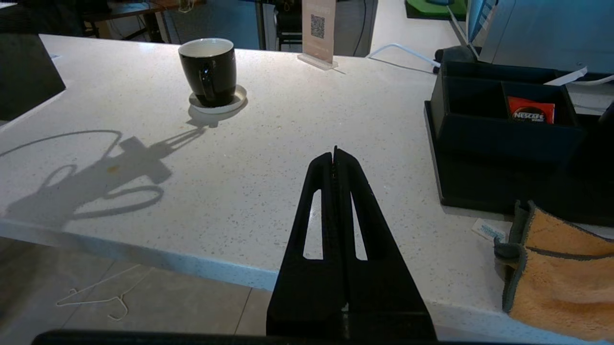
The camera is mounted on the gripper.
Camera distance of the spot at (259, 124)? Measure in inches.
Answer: 19.3 in.
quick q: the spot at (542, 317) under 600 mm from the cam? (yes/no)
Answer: Yes.
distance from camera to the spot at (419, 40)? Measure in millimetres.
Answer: 753 mm.
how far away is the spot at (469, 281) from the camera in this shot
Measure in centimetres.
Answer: 29.8 cm.
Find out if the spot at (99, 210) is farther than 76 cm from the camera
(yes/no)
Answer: No.
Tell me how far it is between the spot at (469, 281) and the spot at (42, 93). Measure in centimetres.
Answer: 74.2 cm.
